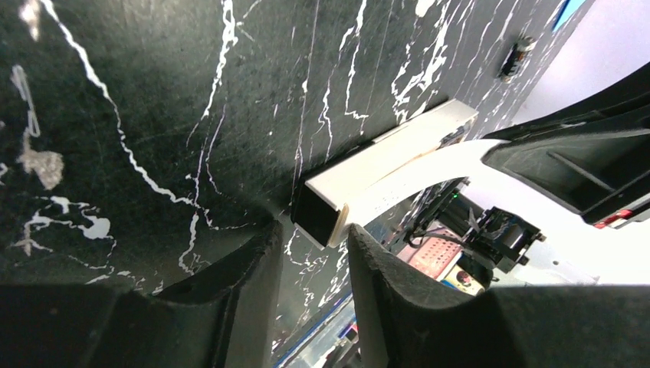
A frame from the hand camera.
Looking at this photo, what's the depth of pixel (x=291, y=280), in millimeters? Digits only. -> 221
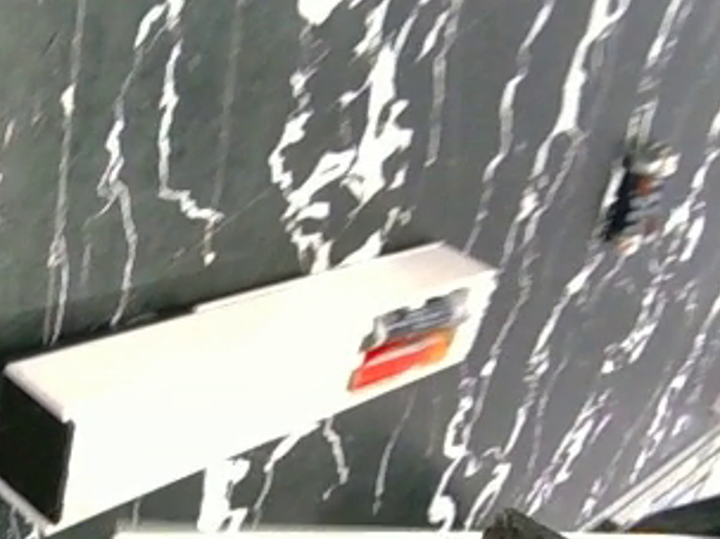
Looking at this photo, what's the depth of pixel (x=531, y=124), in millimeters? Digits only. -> 320
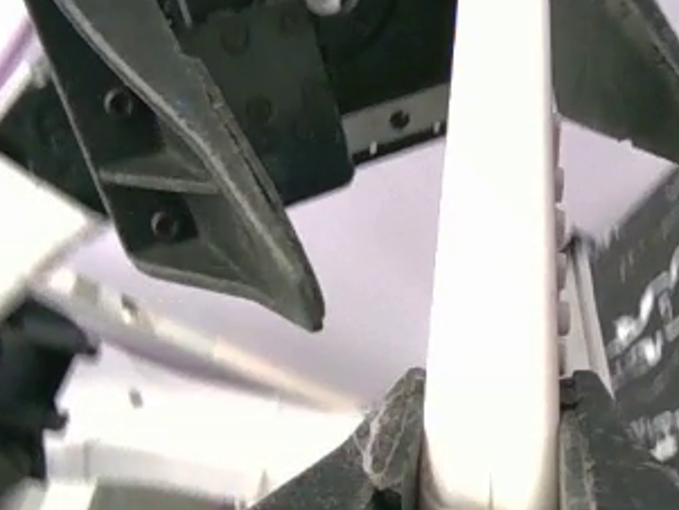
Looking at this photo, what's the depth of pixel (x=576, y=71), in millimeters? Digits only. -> 245
